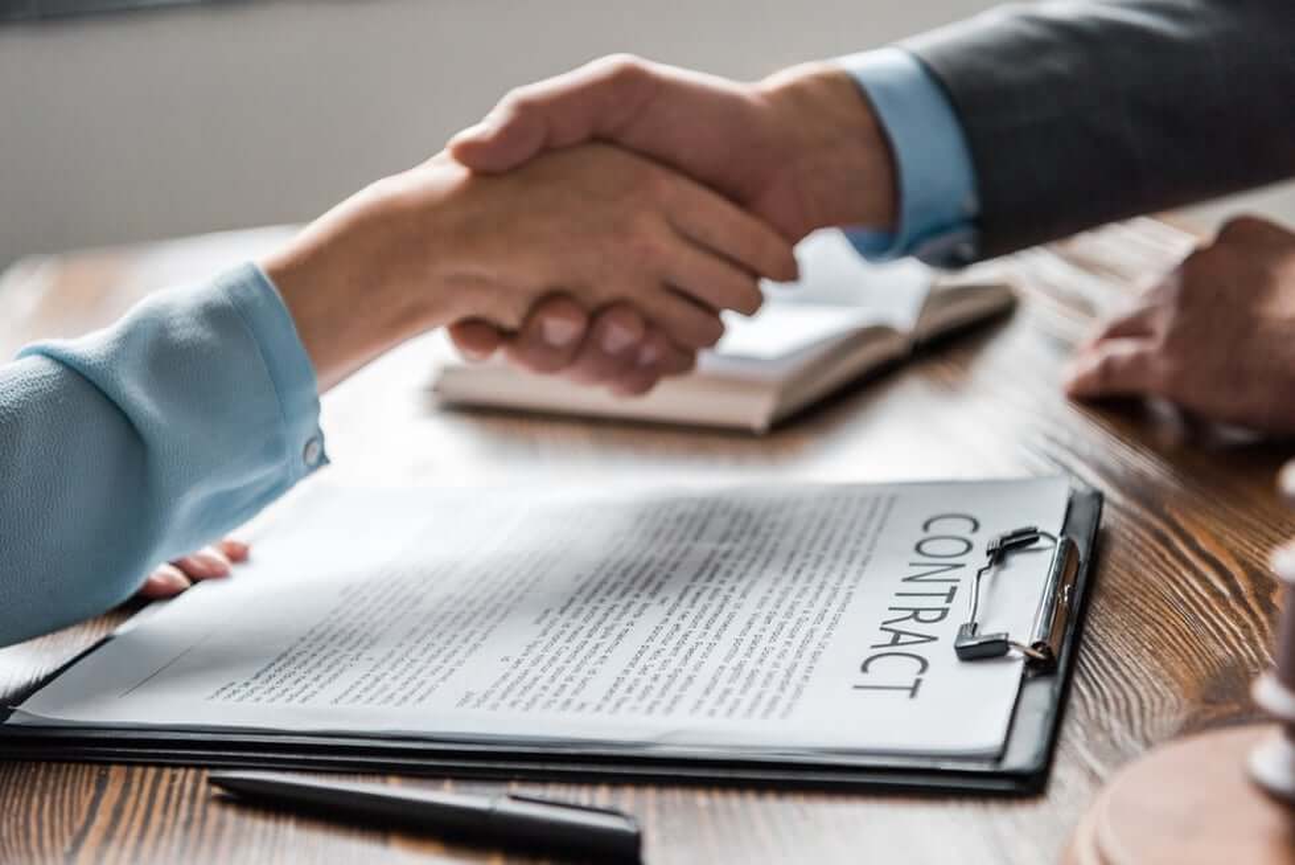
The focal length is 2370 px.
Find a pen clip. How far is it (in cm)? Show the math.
Position in the image: (572, 807)
Endpoints: (504, 794), (637, 820)
Span in the image = √((637 − 504)² + (820 − 794)²) = 136 px
True span ≈ 3.7 cm
Distance = focal length × true span ÷ span in the image = 2370 × 3.7 ÷ 136 = 64.5 cm
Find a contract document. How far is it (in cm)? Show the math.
Position in the image: (592, 620)
Endpoints: (13, 716), (1036, 597)
Span in the image = √((1036 − 13)² + (716 − 597)²) = 1030 px
True span ≈ 33.1 cm
Distance = focal length × true span ÷ span in the image = 2370 × 33.1 ÷ 1030 = 76.2 cm
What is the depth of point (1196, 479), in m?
0.86
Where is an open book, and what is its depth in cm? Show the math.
Position in the image: (771, 345)
Endpoints: (442, 401), (1008, 286)
Span in the image = √((1008 − 442)² + (401 − 286)²) = 578 px
True span ≈ 25.5 cm
Distance = focal length × true span ÷ span in the image = 2370 × 25.5 ÷ 578 = 104.6 cm
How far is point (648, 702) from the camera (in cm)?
69.8
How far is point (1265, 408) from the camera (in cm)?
88.9
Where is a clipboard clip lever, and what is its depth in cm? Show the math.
Position in the image: (1048, 603)
Endpoints: (1000, 656), (1055, 536)
Span in the image = √((1055 − 1000)² + (656 − 536)²) = 132 px
True span ≈ 4.0 cm
Distance = focal length × true span ÷ span in the image = 2370 × 4.0 ÷ 132 = 71.8 cm
